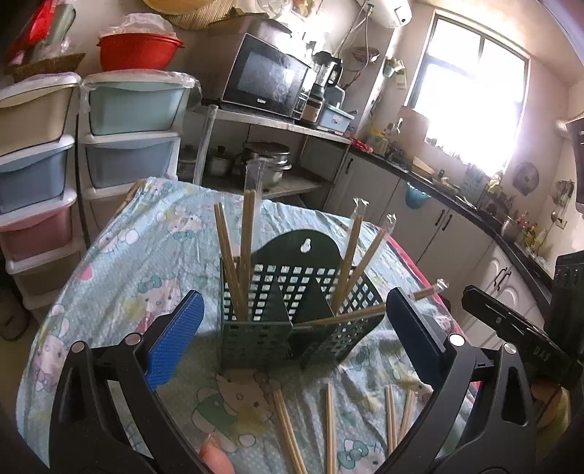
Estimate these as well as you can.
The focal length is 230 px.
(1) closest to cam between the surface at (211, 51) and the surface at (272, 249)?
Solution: the surface at (272, 249)
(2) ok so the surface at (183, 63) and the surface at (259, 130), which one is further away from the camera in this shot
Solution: the surface at (259, 130)
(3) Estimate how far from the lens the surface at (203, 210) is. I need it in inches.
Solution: 19.4 inches
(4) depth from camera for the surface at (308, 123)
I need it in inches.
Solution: 40.6 inches
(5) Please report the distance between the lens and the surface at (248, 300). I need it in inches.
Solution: 9.2 inches
